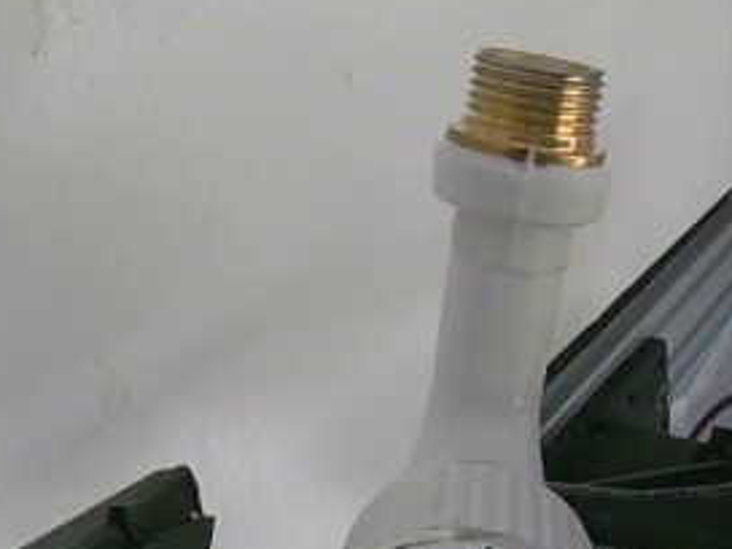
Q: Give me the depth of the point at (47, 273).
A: 0.28 m.
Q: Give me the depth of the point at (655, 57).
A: 0.56 m.
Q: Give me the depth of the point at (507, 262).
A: 0.16 m.
